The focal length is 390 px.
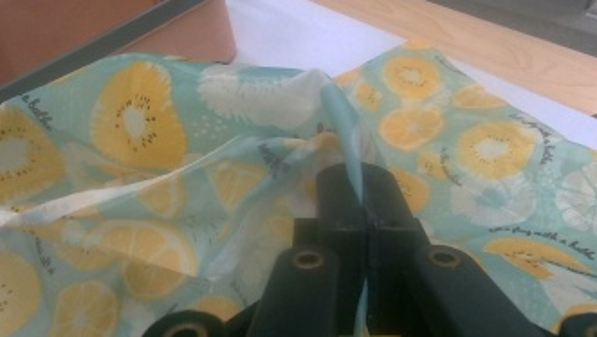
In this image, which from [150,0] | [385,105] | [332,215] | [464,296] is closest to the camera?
[464,296]

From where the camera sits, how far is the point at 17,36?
424 mm

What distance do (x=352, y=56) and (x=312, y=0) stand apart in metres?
0.144

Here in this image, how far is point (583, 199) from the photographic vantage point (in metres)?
0.228

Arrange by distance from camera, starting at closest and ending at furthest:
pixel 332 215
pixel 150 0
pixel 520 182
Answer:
pixel 332 215 < pixel 520 182 < pixel 150 0

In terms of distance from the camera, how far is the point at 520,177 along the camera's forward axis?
24.5 cm

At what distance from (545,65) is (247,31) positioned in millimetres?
303

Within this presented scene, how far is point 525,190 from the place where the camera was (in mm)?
239

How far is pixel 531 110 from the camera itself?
0.984ft

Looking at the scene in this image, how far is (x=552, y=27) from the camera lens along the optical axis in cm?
133.5

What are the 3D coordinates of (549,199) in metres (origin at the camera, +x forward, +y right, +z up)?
(0.232, 0.154, -0.019)

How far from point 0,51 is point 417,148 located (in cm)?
43.4

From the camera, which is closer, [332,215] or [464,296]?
[464,296]

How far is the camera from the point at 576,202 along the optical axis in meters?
0.228

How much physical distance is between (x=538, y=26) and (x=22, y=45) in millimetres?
1517

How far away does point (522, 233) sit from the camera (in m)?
0.220

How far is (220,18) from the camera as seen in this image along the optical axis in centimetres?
36.4

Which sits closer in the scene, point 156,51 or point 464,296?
point 464,296

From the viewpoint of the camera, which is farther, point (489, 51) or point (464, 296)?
point (489, 51)

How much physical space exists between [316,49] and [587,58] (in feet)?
0.840

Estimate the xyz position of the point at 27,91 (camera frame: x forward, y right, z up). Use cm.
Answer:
(28.7, -19.2, 5.5)

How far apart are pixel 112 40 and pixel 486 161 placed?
0.287 meters

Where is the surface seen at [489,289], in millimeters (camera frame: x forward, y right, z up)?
(61, 31, -19)
